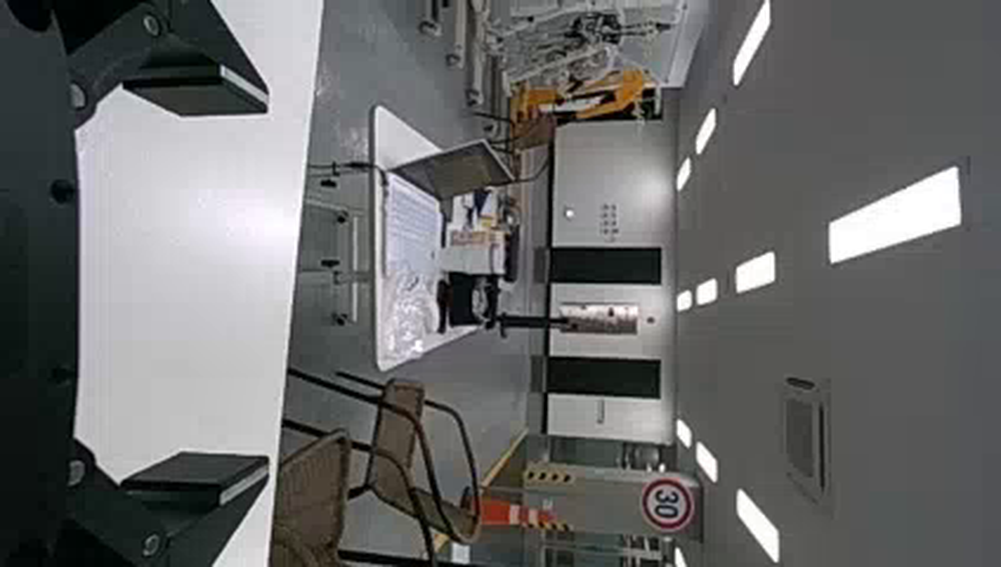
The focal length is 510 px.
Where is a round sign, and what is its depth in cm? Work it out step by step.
Pixel: (669, 502)
Opposite edges: (668, 480), (668, 530)
Span in pixels = 530 - 480 = 50 px
True span ≈ 43.1 cm
Distance from the camera = focal length * true span / span in pixels = 510 * 43.1 / 50 = 439.6 cm
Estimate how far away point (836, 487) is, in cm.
328.0
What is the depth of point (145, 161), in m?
0.43
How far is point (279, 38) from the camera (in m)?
0.60
